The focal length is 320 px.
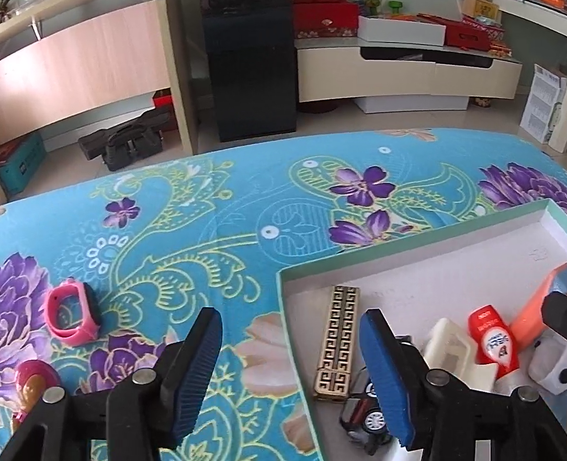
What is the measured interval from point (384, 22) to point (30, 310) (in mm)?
1446

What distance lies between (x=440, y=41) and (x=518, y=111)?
0.83 meters

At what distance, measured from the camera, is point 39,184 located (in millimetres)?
1152

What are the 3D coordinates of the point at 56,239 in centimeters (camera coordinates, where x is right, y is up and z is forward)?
(-24.4, -1.0, 28.3)

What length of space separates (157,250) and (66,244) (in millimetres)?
114

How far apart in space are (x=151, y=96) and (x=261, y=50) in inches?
23.61

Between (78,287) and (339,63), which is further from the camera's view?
(339,63)

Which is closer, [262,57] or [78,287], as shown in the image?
[78,287]

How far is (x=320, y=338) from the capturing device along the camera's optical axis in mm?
207

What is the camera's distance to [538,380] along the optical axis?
147mm

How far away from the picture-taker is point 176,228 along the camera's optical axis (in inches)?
11.17

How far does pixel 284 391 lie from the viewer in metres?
0.18

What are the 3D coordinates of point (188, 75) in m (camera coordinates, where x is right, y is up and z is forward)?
(-0.372, 0.603, 1.114)

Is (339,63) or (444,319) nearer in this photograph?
(444,319)

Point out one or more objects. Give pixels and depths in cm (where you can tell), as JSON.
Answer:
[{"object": "black toy car", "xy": [363, 424], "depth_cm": 13.7}, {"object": "cream clip", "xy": [452, 355], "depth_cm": 15.8}, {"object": "pink watch band", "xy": [70, 314]}, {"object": "orange-blue case", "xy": [538, 306]}, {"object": "small red-pink toy", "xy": [33, 387], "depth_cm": 14.4}, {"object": "red glue tube", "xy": [494, 340], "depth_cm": 16.8}]

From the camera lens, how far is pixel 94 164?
3.917 ft

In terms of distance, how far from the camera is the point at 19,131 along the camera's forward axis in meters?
1.09

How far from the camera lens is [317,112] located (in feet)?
4.54
